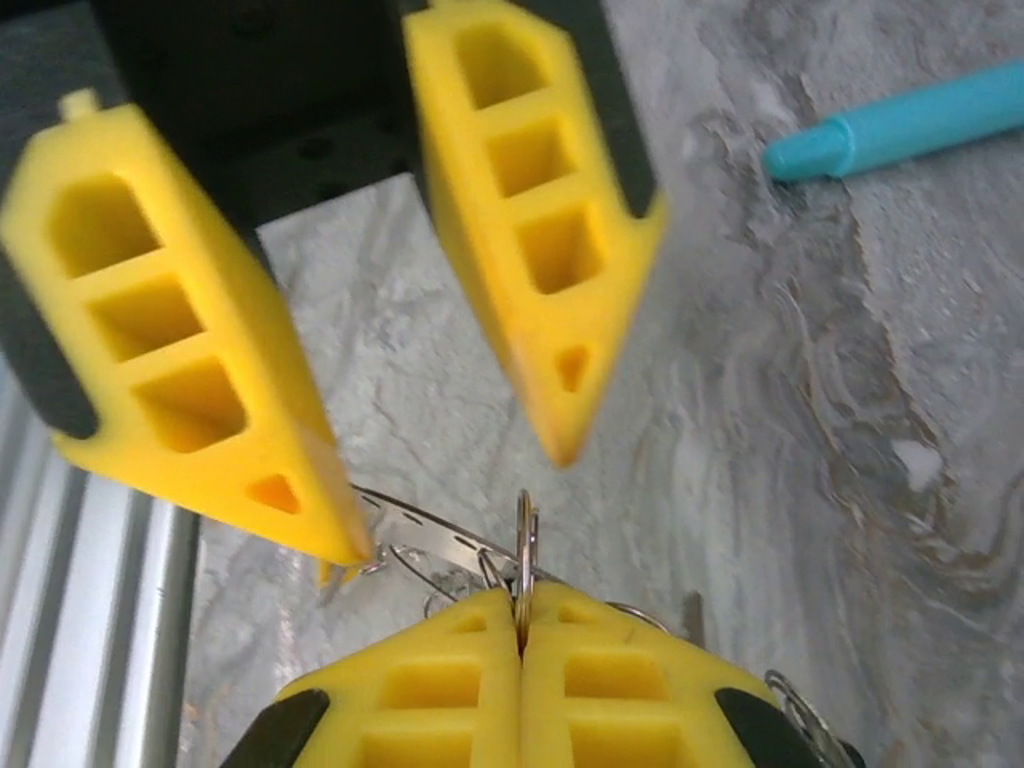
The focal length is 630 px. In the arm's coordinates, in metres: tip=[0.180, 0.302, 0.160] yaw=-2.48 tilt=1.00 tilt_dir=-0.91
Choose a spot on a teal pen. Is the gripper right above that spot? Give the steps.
Teal pen: pixel (980, 104)
Where the gripper would land: (524, 707)
Error right in the picture ≈ 0.237 m
Error up in the picture ≈ 0.263 m
Picture right, in the arm's axes = (cos(yaw), sin(yaw)) = (cos(-2.48), sin(-2.48)) = (-0.789, -0.614)
Picture up, in the arm's axes = (-sin(yaw), cos(yaw)) = (0.614, -0.789)
Move = error right × picture right + error up × picture up = 0.237 × (-0.789, -0.614) + 0.263 × (0.614, -0.789) = (-0.026, -0.353) m
Goal = tip + move = (0.180, 0.302) + (-0.026, -0.353) = (0.154, -0.051) m
Length of the move = √((-0.026)² + (-0.353)²) = 0.354 m
Lined up (within 0.02 m)? 0.354 ≥ 0.02, so no
